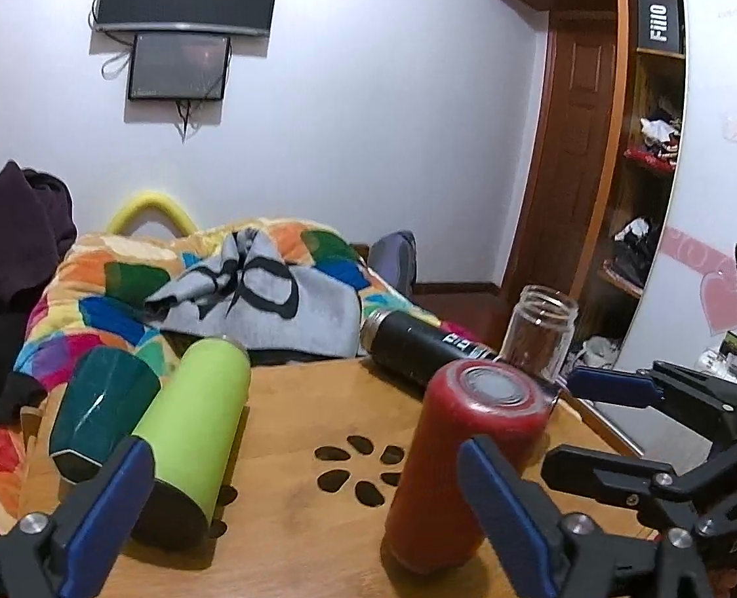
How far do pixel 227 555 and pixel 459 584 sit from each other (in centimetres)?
14.3

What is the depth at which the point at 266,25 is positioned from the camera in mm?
1412

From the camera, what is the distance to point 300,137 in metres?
1.776

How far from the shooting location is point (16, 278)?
607mm

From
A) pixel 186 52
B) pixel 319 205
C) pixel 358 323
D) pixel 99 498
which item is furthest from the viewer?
pixel 319 205

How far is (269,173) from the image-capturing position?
1.781 m

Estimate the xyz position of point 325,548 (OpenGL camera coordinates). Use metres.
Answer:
(-0.022, -0.152, -0.211)

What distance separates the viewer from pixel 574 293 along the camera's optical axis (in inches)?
60.96

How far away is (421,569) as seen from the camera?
188 mm

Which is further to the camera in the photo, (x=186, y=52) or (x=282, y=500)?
(x=186, y=52)

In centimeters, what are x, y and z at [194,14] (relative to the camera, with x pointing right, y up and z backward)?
(-65.2, 120.3, -124.4)

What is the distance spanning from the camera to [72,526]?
0.179 ft

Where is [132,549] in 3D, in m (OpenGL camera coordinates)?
(-0.134, -0.148, -0.172)

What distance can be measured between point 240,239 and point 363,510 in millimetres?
592

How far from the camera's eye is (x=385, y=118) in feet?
6.348

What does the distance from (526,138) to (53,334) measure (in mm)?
2753

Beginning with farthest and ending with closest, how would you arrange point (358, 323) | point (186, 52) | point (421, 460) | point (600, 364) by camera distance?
point (600, 364) > point (186, 52) > point (358, 323) > point (421, 460)

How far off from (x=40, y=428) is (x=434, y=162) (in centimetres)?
224.0

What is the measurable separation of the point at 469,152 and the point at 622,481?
2428mm

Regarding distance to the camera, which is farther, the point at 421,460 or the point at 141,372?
the point at 141,372

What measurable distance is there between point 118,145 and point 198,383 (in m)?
1.625

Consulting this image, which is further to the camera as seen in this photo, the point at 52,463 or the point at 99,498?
the point at 52,463

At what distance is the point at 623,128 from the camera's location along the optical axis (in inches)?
49.47
